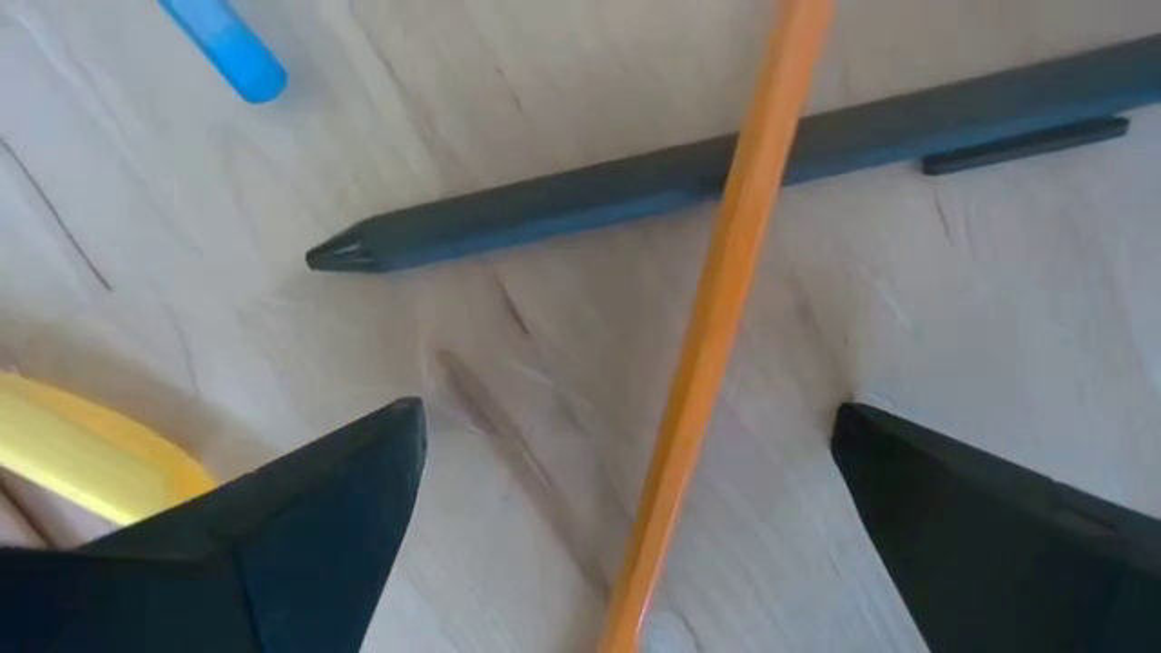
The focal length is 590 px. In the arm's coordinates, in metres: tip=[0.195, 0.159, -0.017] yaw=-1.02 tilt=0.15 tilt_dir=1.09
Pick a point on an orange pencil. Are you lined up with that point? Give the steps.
Orange pencil: pixel (712, 345)
Where the gripper would land: (635, 425)
Error right in the picture ~ 0.011 m
Error up in the picture ~ 0.020 m
Picture right, in the arm's axes = (cos(yaw), sin(yaw)) = (cos(-1.02), sin(-1.02)) = (0.523, -0.852)
Picture up, in the arm's axes = (-sin(yaw), cos(yaw)) = (0.852, 0.523)
Move = error right * picture right + error up * picture up = 0.011 * (0.523, -0.852) + 0.020 * (0.852, 0.523) = (0.023, 0.001) m
Goal = tip + move = (0.195, 0.159) + (0.023, 0.001) = (0.218, 0.160) m
Distance to move = sqrt(0.023**2 + 0.001**2) = 0.023 m
Lined up (within 0.02 m)? 0.023 >= 0.02, so no
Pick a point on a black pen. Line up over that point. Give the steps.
Black pen: pixel (599, 189)
Where the gripper would land: (635, 425)
Error right in the picture ~ -0.006 m
Error up in the picture ~ 0.042 m
Picture right, in the arm's axes = (cos(yaw), sin(yaw)) = (cos(-1.02), sin(-1.02)) = (0.523, -0.852)
Picture up, in the arm's axes = (-sin(yaw), cos(yaw)) = (0.852, 0.523)
Move = error right * picture right + error up * picture up = -0.006 * (0.523, -0.852) + 0.042 * (0.852, 0.523) = (0.033, 0.027) m
Goal = tip + move = (0.195, 0.159) + (0.033, 0.027) = (0.228, 0.186) m
Distance to move = sqrt(0.033**2 + 0.027**2) = 0.043 m
Lined up to begin with (within 0.02 m)? 0.043 >= 0.02, so no
